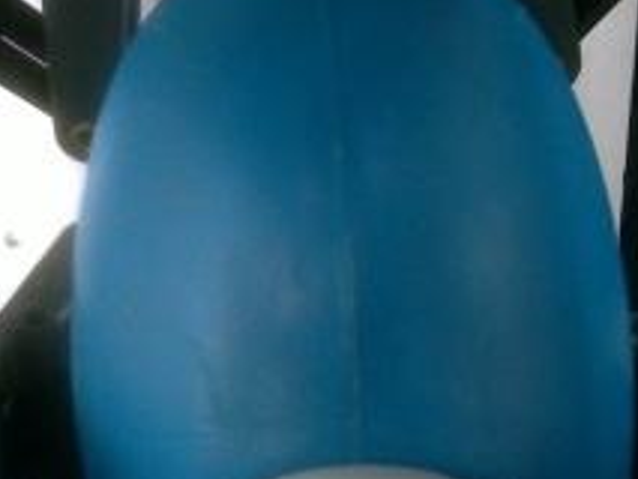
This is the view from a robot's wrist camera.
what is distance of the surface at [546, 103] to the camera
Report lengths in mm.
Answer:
Around 66 mm
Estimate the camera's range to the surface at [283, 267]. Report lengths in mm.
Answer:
Around 59 mm
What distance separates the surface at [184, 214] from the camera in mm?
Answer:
Around 61 mm
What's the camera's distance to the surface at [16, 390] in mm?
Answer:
Around 76 mm
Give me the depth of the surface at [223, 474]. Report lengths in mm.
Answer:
Around 60 mm
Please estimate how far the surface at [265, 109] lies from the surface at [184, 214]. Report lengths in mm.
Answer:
Around 12 mm
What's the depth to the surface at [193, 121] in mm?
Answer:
Around 61 mm
